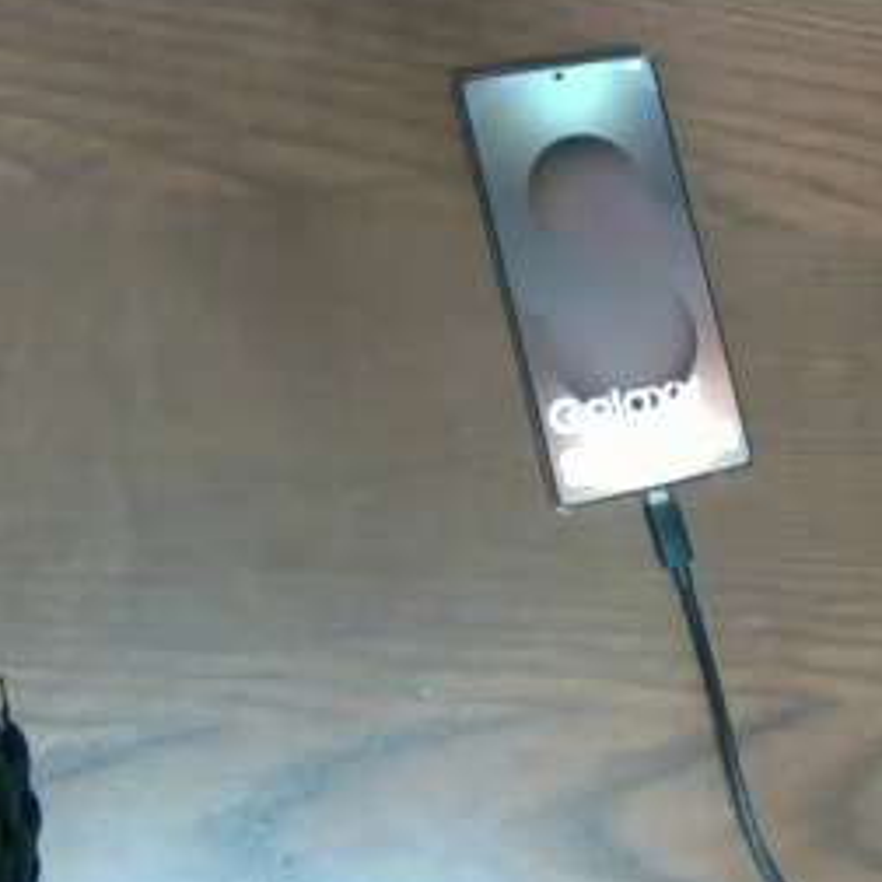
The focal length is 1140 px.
Prompt: How long is the phone @ (568,131), as best you can tell?
Response: 0.16 m

Prompt: open gripper how much for the phone @ (568,131)?
Response: 0.08 m

Prompt: How much distance separates the camera from the phone @ (568,131)?
Response: 0.42 m

